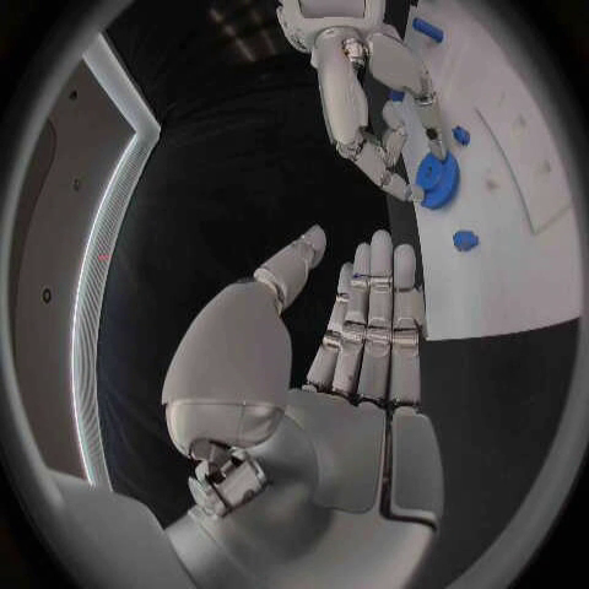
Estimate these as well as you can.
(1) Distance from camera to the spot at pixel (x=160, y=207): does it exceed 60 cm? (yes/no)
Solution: Yes
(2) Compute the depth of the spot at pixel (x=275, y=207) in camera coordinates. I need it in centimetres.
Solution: Around 69.5 cm
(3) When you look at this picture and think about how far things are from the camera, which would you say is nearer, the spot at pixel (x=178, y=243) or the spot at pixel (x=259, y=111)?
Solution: The spot at pixel (x=178, y=243)
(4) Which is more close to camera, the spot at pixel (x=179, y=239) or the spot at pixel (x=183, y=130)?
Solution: The spot at pixel (x=179, y=239)
